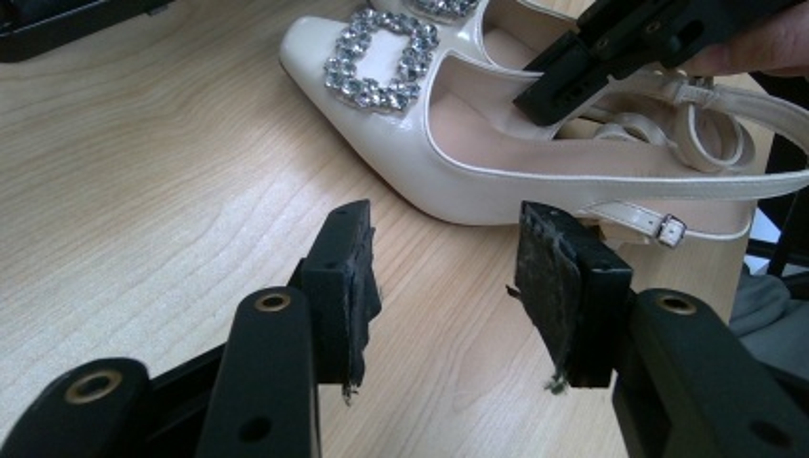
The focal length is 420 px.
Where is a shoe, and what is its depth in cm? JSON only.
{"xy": [474, 176], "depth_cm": 17.8}
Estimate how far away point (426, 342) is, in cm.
18.4
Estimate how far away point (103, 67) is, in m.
0.175
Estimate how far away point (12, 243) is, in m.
0.140
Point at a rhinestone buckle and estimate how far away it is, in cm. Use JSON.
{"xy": [361, 90], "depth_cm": 17.4}
